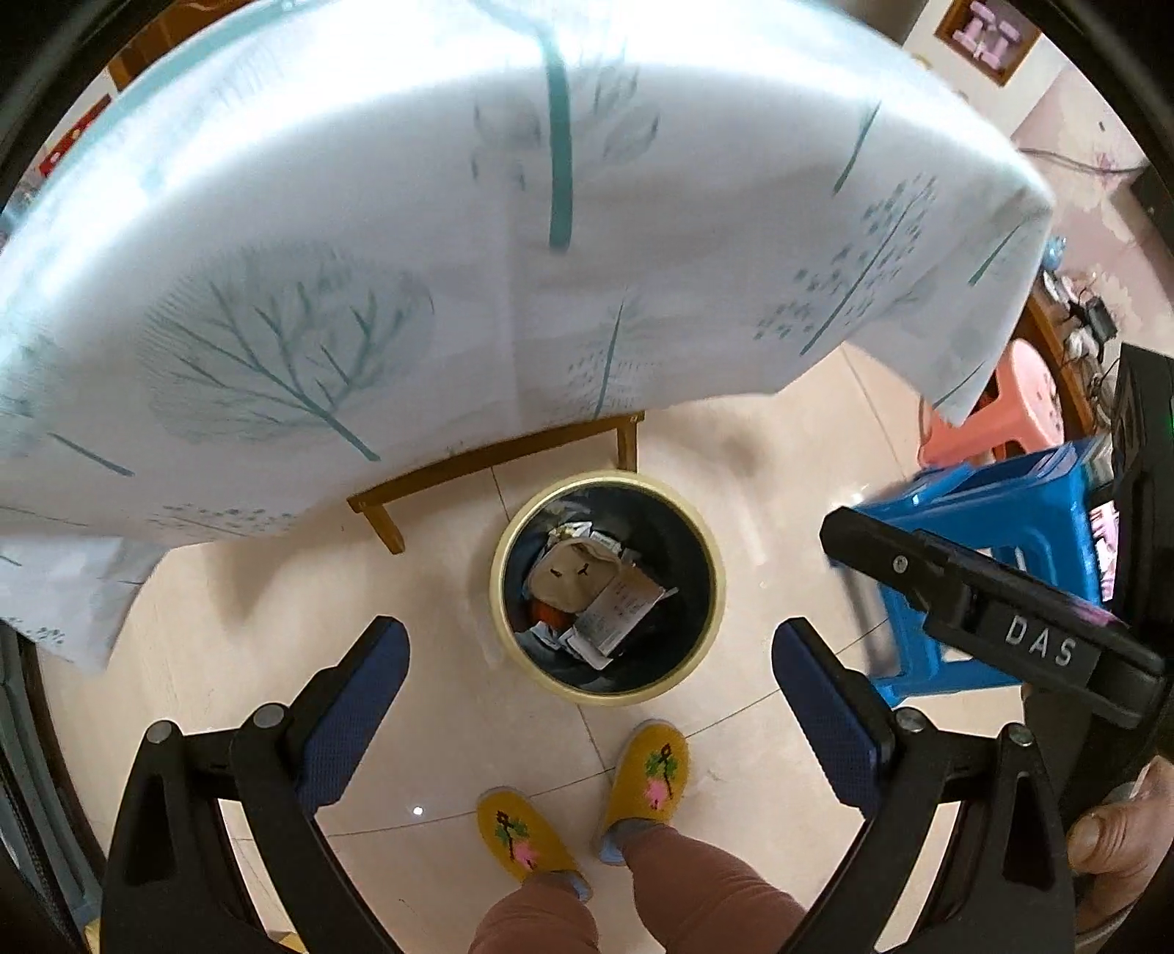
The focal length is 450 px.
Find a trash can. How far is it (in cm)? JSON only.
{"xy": [637, 511], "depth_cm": 53.0}
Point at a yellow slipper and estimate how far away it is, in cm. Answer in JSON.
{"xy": [654, 763], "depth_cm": 56.9}
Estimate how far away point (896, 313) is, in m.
0.235
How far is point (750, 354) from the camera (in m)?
0.202
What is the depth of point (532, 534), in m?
0.514
